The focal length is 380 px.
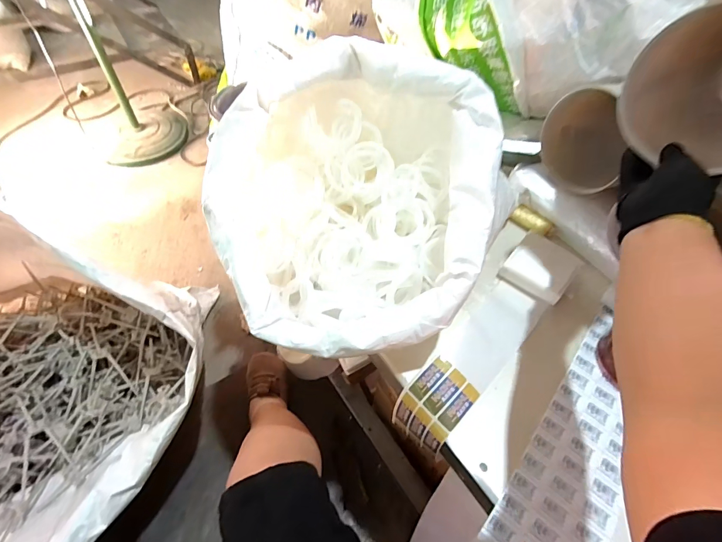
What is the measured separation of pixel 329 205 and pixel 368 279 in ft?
0.403

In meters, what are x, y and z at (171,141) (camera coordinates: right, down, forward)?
(-0.828, -0.567, 1.645)

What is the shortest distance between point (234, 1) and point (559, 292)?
1.209 m

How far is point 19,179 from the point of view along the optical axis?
1.437m

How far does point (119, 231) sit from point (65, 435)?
2.614 feet

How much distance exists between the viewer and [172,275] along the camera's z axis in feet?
4.191

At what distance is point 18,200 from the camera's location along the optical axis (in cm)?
137.9

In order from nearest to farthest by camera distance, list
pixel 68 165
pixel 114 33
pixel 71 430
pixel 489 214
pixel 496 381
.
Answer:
pixel 489 214
pixel 496 381
pixel 71 430
pixel 68 165
pixel 114 33

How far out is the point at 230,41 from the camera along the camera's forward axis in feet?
4.263

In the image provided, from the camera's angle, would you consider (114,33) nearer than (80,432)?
No

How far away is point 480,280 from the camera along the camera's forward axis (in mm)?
580

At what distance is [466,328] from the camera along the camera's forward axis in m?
0.524

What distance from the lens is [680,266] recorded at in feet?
0.984

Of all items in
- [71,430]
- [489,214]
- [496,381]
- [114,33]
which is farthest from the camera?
[114,33]

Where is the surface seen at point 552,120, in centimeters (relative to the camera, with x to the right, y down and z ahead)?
(32.0, -25.0, 62.8)

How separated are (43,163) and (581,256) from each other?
188.1cm

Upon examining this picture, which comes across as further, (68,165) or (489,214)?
(68,165)

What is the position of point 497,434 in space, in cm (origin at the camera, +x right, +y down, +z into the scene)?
(16.8, 20.1, 46.3)

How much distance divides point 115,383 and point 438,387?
2.503 ft

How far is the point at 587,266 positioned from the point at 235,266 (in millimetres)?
518

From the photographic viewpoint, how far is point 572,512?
0.403m

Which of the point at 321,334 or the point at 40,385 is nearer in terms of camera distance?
the point at 321,334

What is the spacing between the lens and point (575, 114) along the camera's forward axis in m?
0.653
